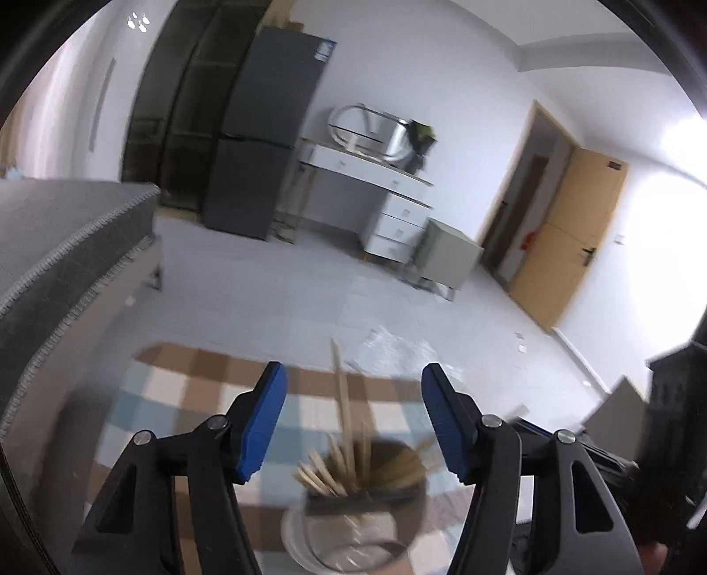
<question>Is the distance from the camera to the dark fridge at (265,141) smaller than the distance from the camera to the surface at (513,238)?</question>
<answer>Yes</answer>
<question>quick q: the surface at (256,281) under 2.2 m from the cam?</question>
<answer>Yes</answer>
